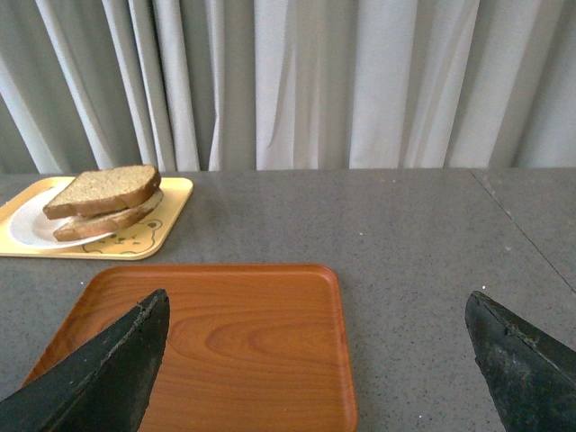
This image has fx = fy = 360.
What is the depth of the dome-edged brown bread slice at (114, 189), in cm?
49.8
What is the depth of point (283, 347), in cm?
36.5
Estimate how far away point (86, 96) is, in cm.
63.4
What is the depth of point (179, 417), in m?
0.309
